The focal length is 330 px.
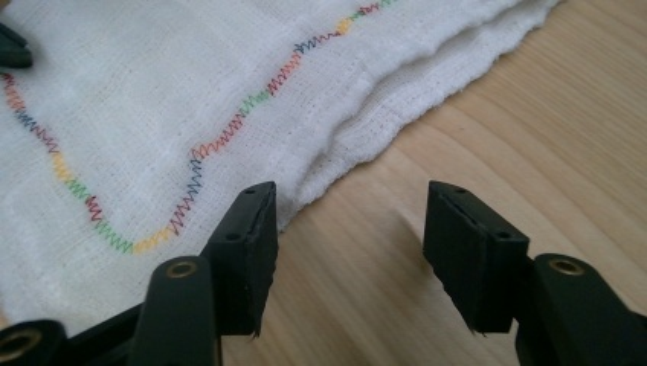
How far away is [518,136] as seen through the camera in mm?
128

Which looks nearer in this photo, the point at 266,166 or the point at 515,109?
the point at 266,166

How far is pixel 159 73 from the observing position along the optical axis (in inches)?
4.89

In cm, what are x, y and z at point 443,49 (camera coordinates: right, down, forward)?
(5.2, -5.7, 14.1)

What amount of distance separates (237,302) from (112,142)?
0.081 meters

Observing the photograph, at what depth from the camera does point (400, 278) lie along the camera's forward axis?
10.5 cm

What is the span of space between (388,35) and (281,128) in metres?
0.061

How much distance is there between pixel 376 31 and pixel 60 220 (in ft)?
0.418

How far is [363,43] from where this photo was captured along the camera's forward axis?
5.17 inches

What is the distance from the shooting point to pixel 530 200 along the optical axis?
11.8 centimetres

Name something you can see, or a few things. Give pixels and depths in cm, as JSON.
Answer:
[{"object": "cloth", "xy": [229, 113], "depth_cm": 11.7}]

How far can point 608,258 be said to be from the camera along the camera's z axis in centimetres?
11.1

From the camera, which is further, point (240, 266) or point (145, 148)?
point (145, 148)

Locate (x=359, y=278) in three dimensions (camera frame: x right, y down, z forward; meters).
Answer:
(0.012, 0.030, 0.105)

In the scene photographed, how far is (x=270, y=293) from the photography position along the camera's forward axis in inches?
4.00

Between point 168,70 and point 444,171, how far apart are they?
4.32 inches

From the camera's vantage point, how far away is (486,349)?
9.8 cm

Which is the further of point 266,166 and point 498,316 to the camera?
point 266,166
